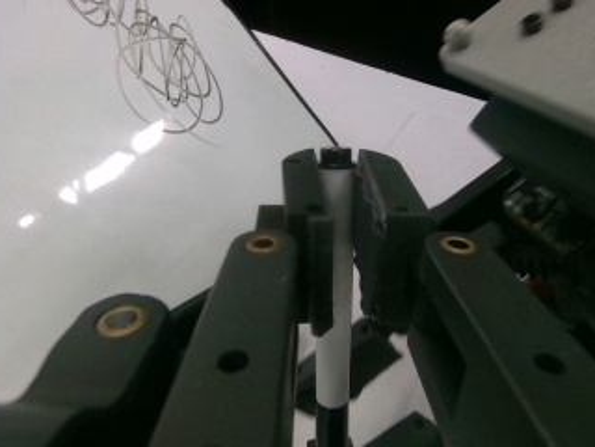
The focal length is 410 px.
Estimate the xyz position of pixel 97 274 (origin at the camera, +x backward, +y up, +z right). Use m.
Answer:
(-0.168, -0.021, -0.082)

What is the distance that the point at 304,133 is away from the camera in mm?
252

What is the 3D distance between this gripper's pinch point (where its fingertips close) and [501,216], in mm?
58

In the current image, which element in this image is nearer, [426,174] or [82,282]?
[82,282]

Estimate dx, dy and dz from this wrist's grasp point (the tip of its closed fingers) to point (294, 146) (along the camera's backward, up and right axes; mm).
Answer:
(-138, 42, -10)

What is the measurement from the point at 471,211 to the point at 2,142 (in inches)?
6.98

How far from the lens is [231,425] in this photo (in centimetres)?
4.7

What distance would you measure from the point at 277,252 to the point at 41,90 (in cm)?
15.4

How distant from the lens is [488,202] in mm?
128

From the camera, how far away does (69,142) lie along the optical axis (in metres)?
0.174

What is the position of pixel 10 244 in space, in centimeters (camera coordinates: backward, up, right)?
(-15.4, -0.8, -10.8)

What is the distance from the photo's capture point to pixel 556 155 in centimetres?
7.2

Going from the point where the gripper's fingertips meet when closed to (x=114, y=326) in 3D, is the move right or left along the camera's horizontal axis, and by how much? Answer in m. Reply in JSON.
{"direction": "left", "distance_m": 0.037}

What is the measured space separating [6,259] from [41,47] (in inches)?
3.68

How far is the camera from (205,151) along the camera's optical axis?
209 millimetres

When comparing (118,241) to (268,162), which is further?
(268,162)

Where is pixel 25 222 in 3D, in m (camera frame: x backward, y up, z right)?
(-0.158, 0.000, -0.105)

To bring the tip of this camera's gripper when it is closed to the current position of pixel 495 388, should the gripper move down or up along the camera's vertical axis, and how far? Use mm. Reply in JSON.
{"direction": "down", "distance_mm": 27}

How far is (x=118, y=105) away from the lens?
0.190 metres

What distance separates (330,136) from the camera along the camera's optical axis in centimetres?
26.5

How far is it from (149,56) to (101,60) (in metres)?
0.023

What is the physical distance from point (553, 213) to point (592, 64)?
1.91 inches

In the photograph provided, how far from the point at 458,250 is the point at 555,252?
0.132 ft

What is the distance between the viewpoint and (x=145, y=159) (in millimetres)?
191

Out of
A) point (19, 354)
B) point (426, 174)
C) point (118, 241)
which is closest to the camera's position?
point (19, 354)

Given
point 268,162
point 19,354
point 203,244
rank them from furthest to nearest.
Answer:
1. point 268,162
2. point 203,244
3. point 19,354

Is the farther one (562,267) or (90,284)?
(90,284)
